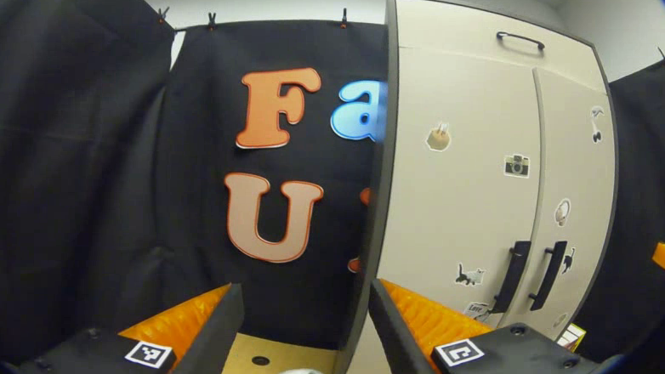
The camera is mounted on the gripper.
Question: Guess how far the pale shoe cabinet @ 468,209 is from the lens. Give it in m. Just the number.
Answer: 0.436

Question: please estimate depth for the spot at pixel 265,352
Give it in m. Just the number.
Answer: 0.793

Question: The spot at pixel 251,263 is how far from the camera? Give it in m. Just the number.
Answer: 0.891

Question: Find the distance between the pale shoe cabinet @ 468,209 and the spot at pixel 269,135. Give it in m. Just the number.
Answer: 0.677

